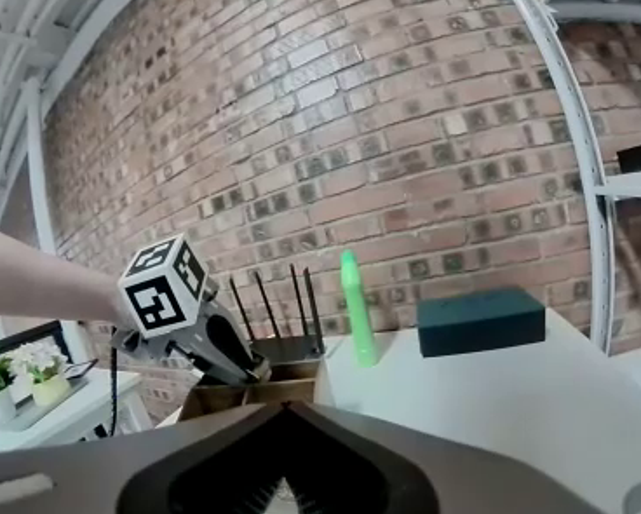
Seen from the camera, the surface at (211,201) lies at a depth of 30.2 inches.
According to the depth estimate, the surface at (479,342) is 17.3 inches from the camera.
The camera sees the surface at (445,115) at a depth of 21.1 inches.
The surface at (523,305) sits 16.8 inches from the camera.
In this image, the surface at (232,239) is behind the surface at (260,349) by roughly 5.8 inches.
